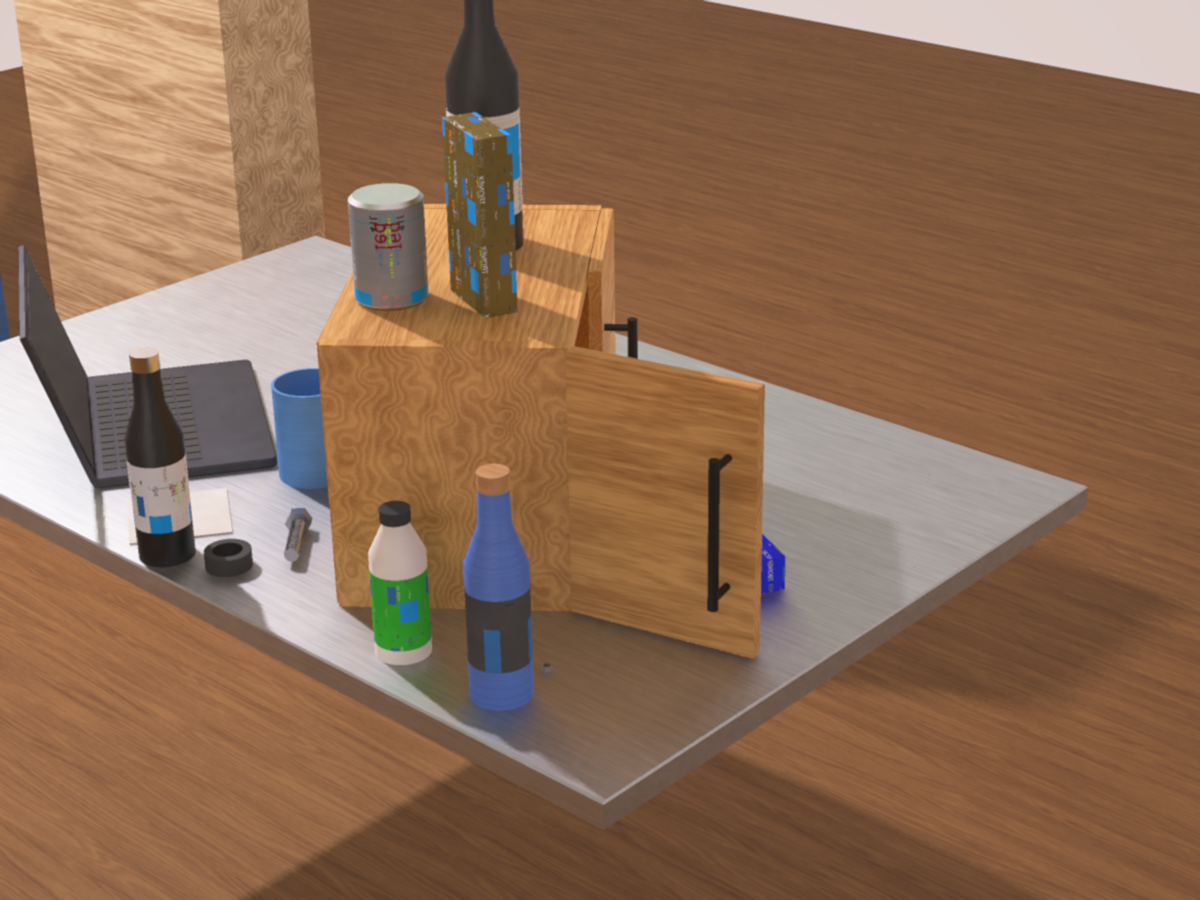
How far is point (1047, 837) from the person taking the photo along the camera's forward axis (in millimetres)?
2951

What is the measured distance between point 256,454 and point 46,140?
1.342m

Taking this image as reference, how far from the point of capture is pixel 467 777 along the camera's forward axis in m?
3.108

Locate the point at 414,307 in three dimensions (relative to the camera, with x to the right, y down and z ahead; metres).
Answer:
(-0.184, -0.141, 2.072)

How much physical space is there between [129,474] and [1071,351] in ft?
9.317

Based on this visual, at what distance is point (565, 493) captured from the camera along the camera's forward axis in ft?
6.677

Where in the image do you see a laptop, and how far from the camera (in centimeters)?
[104,402], 254.5 centimeters

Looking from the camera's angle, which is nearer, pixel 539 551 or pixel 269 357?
pixel 539 551

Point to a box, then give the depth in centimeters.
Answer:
(480, 213), 199.6 centimeters

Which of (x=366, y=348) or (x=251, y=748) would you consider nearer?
(x=366, y=348)

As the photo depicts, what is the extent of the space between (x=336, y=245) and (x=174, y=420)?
97.7cm

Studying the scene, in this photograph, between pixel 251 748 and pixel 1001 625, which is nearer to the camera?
pixel 251 748

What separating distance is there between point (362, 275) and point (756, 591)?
1.624 ft

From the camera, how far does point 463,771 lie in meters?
3.122

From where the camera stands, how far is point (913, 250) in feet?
16.877

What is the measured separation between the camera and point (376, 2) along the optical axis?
7.611m

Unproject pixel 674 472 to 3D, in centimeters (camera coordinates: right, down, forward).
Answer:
(7.0, 2.1, 195.8)

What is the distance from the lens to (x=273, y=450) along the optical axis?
2416mm

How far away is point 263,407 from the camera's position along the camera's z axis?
8.304 ft
